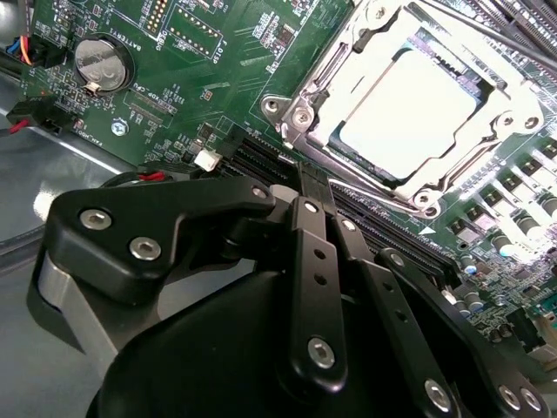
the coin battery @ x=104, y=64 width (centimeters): 2.3
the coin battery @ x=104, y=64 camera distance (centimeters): 13.6
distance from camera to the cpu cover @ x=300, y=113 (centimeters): 14.2
